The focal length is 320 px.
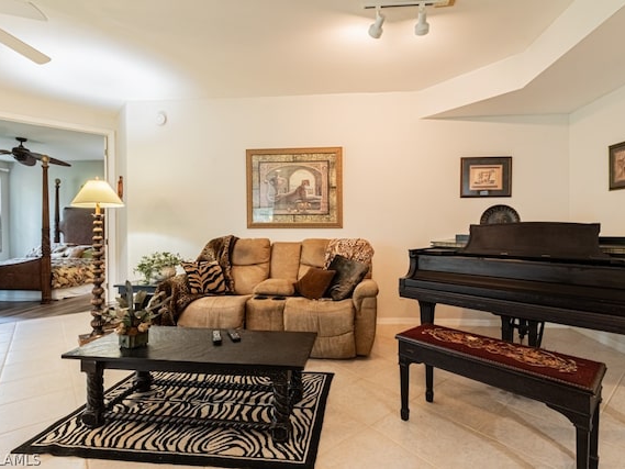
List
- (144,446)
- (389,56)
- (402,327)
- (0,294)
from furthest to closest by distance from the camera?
(0,294) > (402,327) > (389,56) > (144,446)

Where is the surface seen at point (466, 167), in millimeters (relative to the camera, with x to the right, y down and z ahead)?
(1747, -763, 3652)

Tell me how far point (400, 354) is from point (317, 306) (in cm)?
101

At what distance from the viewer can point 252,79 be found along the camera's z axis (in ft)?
11.2

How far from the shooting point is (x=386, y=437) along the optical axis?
1.71 metres

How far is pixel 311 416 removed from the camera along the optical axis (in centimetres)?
188

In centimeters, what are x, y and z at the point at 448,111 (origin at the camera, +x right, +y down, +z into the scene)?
(147, -133, 348)

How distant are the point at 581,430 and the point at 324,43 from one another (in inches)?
115

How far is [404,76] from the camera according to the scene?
3.30m

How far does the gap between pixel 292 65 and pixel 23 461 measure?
333 cm

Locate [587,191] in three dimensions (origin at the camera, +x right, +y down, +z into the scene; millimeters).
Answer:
(2851, -446, 3334)

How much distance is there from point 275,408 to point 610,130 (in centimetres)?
382

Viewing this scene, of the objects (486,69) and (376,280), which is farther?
(376,280)

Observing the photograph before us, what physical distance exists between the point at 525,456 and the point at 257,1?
3.07m

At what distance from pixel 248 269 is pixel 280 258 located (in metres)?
0.36

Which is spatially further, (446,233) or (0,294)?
(0,294)

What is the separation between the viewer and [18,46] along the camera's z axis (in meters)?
2.15

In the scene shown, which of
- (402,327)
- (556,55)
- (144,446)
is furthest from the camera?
(402,327)

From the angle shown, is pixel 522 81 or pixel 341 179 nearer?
pixel 522 81

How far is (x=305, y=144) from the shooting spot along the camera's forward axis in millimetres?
3832

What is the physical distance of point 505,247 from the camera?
2.19m

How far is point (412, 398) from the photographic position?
2.10 m

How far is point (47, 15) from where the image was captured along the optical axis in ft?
7.65
